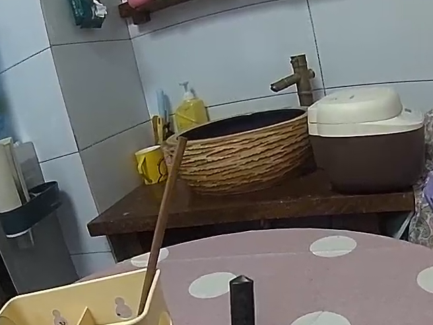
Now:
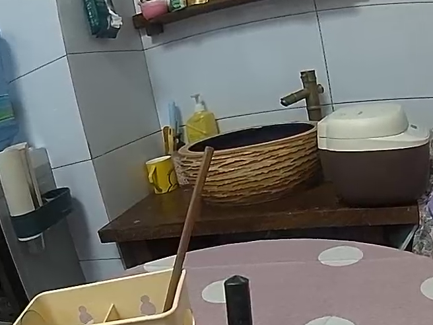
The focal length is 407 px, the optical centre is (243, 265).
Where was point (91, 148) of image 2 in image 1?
[78, 140]
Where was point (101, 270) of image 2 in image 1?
[92, 264]
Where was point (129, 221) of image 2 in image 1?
[119, 213]
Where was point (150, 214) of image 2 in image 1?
[141, 205]
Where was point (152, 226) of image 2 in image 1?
[142, 218]
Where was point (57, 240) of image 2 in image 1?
[47, 234]
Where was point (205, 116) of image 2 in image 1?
[194, 104]
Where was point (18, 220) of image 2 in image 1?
[6, 217]
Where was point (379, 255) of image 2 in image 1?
[374, 245]
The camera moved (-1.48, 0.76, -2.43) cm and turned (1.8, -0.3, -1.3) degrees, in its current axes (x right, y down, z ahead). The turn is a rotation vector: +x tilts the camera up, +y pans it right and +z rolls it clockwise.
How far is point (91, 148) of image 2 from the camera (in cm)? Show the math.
Same point in image 1: (78, 140)
Lens distortion: too large to triangulate
Depth by eye ≈ 101.9 cm
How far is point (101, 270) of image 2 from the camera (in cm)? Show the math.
Same point in image 1: (92, 264)
Lens distortion: too large to triangulate
Depth by eye ≈ 119.0 cm
